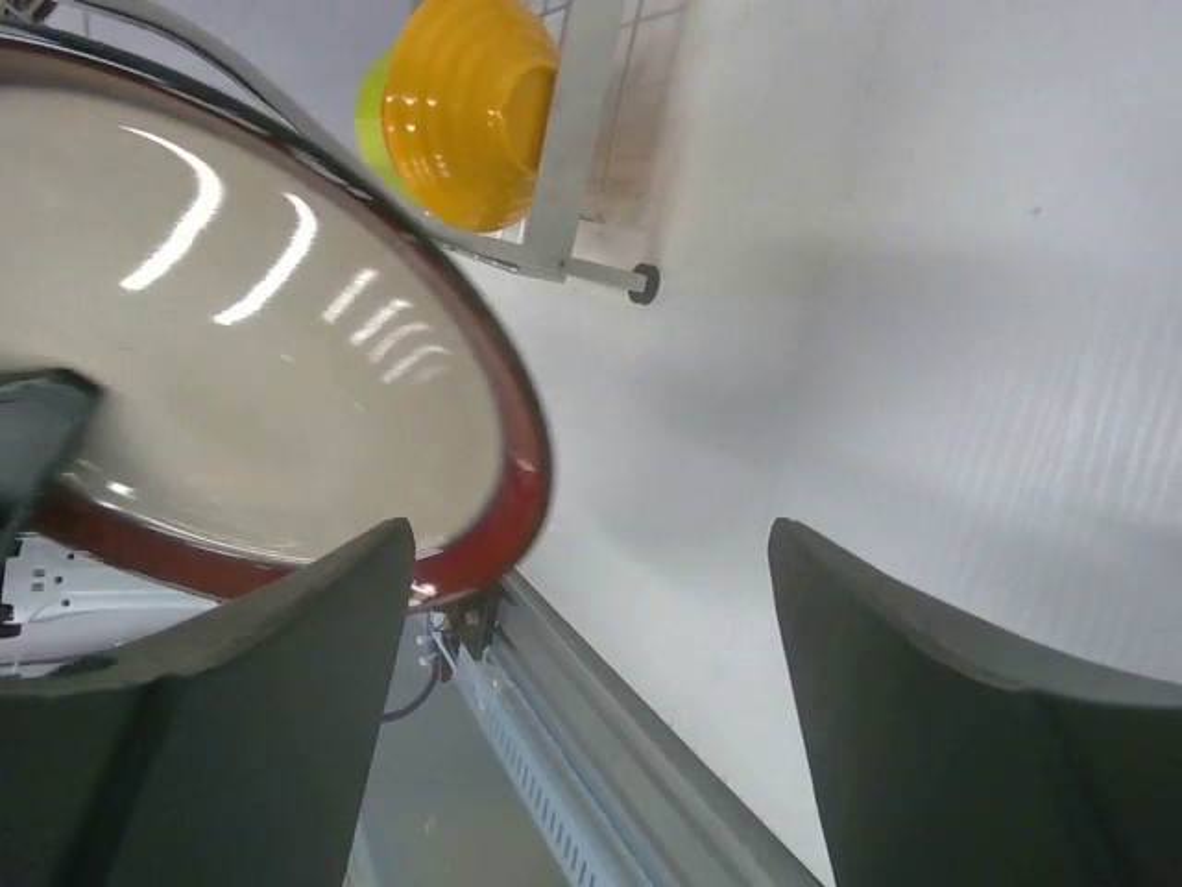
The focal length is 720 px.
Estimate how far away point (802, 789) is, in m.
0.295
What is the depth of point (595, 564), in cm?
45.2
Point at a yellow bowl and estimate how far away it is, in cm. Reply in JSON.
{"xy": [473, 63], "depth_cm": 35.3}
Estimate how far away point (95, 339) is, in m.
0.193
